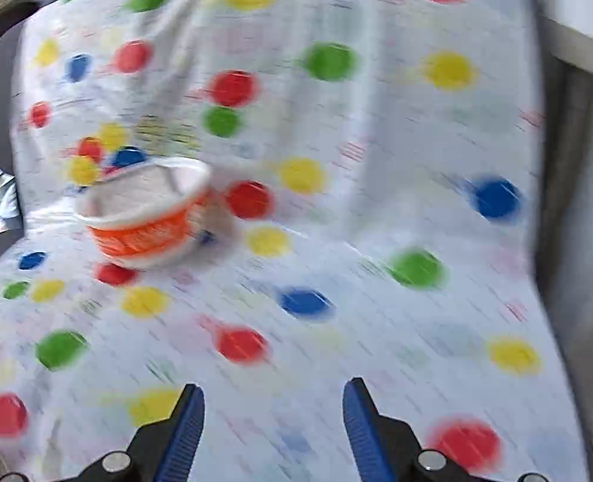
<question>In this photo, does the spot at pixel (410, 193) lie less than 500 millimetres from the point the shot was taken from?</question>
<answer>yes</answer>
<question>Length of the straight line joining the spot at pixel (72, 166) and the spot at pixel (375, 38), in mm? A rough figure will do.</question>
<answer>410 millimetres</answer>
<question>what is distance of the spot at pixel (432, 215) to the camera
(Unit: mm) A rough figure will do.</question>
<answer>357 millimetres</answer>
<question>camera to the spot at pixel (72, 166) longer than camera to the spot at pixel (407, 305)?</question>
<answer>yes</answer>
